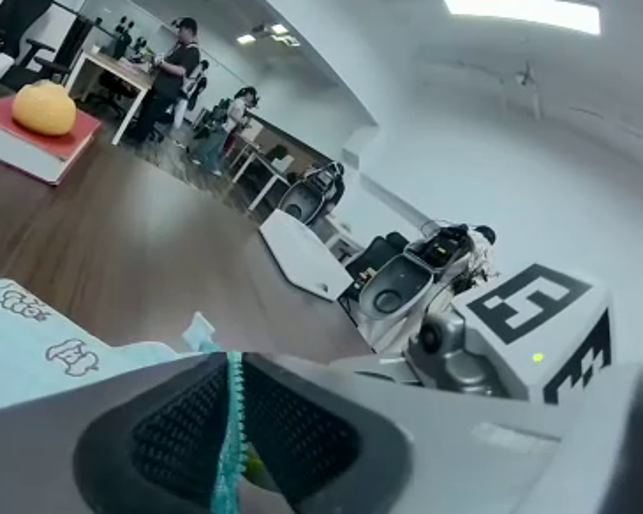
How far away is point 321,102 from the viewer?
4.279 m

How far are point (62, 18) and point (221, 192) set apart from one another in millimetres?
2815

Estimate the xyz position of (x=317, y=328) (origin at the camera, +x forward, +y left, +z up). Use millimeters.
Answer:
(568, 4, -151)

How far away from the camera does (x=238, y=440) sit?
3.74 inches

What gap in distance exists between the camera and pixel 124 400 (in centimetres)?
5.8

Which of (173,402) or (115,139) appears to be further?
(115,139)

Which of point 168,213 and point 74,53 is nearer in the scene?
point 168,213

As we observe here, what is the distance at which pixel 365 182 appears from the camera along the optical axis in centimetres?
356.2

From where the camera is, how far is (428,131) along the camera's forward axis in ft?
10.356

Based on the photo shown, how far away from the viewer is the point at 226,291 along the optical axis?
0.409 meters

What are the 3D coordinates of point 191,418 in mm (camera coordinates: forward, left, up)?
(75, 40, -56)

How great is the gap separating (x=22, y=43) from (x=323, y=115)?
165.01 inches

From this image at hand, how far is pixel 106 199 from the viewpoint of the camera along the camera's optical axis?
0.317 metres

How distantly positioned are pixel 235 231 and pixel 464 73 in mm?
3657

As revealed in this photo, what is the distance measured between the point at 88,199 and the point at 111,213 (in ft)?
0.140

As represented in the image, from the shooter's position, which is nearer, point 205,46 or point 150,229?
point 150,229

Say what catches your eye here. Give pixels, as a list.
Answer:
- pouch [14,345]

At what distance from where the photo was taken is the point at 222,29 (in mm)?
3848
